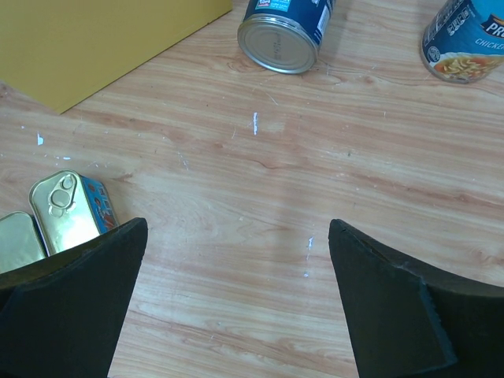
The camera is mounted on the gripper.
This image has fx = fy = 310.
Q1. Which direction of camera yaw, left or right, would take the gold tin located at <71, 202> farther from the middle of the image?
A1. right

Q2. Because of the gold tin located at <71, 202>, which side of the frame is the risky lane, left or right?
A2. left

